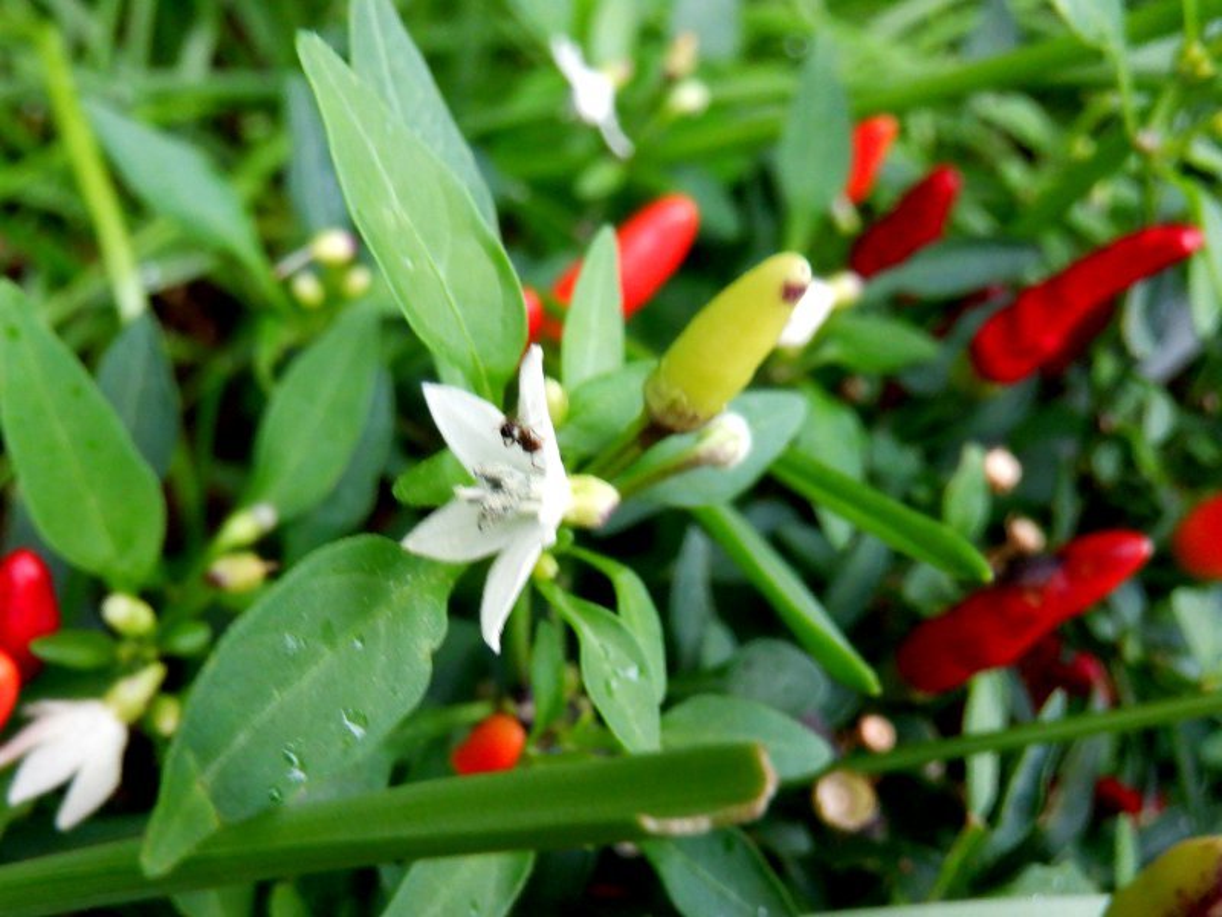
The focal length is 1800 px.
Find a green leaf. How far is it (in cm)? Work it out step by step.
Position in the image: (420, 228)
Edge pixels: (307, 35), (506, 378)
Apparent size = √((506 − 307)² + (378 − 35)²) = 397 px
Real size ≈ 2.8 cm
Distance from the camera = focal length × real size / apparent size = 1800 × 2.8 / 397 = 12.7 cm
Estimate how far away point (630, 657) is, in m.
0.136
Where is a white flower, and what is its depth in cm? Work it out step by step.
Position in the image: (498, 491)
Edge pixels: (489, 644), (532, 347)
Apparent size = √((532 − 489)² + (644 − 347)²) = 300 px
Real size ≈ 2.1 cm
Distance from the camera = focal length × real size / apparent size = 1800 × 2.1 / 300 = 12.6 cm
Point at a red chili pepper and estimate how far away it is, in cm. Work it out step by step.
Position in the image: (1018, 610)
Edge pixels: (901, 674), (1149, 540)
Apparent size = √((1149 − 901)² + (674 − 540)²) = 282 px
Real size ≈ 2.6 cm
Distance from the camera = focal length × real size / apparent size = 1800 × 2.6 / 282 = 16.6 cm
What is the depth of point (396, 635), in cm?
12.9
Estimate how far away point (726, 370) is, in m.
0.126
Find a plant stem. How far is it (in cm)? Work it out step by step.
Position in the image: (90, 176)
Edge pixels: (45, 26), (136, 317)
Apparent size = √((136 − 45)² + (317 − 26)²) = 305 px
Real size ≈ 3.4 cm
Distance from the camera = focal length × real size / apparent size = 1800 × 3.4 / 305 = 20.1 cm
